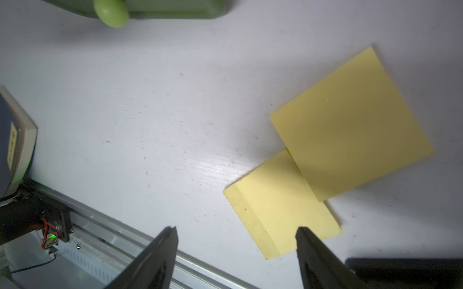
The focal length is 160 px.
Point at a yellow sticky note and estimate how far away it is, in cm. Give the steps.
Pixel: (349, 129)
Edge pixels: (319, 82), (377, 177)
Apparent size = √((377 - 319)² + (177 - 82)²) = 111 px
True size ≈ 7.7 cm
Depth = focal length × true size / apparent size = 160 × 7.7 / 111 = 11.1 cm
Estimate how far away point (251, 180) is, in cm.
15.4
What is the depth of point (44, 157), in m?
0.31
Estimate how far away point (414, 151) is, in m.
0.11
